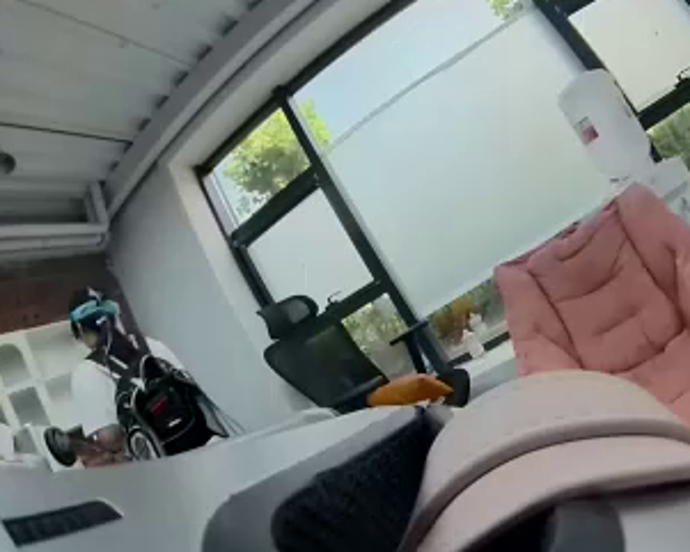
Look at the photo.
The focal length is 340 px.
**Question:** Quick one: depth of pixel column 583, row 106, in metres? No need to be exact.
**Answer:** Around 1.16 m.

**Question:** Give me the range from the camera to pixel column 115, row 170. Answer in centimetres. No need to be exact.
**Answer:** 288 cm or so.

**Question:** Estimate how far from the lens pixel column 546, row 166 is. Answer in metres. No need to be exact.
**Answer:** It's about 1.81 m away.

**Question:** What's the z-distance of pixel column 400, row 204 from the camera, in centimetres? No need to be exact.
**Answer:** 228 cm from the camera.

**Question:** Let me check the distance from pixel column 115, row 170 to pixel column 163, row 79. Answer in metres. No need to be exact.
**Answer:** ~1.03 m

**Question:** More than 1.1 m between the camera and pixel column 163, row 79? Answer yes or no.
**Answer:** Yes.

